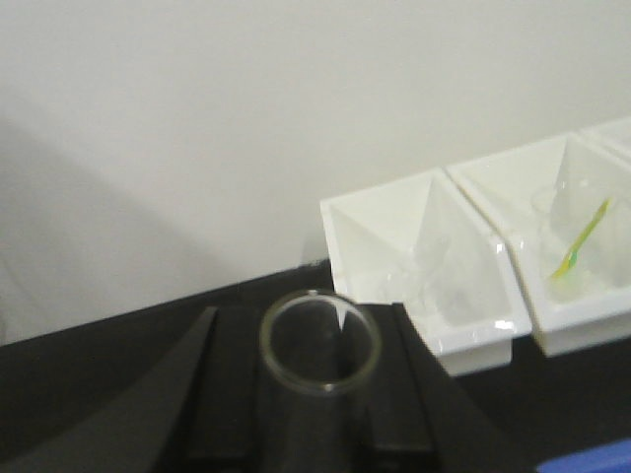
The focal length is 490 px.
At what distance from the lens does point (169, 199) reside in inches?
25.61

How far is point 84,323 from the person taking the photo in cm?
72.1

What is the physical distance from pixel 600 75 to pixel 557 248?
0.242 meters

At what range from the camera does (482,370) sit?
447 millimetres

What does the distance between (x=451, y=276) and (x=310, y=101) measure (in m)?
0.271

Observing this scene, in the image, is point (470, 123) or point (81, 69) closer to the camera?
point (81, 69)

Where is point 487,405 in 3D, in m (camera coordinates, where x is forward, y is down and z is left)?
(0.417, 0.162, -0.156)

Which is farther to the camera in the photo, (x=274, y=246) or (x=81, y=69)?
(x=274, y=246)

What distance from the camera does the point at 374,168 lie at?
64.4cm

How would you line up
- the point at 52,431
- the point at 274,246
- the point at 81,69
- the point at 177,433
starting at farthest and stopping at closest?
the point at 274,246 → the point at 81,69 → the point at 52,431 → the point at 177,433

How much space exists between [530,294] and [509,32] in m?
0.337

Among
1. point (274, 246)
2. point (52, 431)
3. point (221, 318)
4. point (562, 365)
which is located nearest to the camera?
point (221, 318)

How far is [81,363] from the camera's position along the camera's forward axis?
0.634 meters

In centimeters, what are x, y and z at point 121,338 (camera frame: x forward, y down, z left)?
(65.9, 16.7, 24.9)

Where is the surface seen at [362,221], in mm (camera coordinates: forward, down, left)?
(606, 7, -71)

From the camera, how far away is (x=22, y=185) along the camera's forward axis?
0.634 m

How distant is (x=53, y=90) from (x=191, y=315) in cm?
33.4

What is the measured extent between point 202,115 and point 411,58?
266 millimetres

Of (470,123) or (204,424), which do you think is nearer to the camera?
(204,424)

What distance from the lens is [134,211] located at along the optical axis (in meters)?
0.656

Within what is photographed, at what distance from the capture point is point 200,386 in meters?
0.088

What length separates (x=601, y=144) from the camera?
1.754ft

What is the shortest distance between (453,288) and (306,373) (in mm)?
438
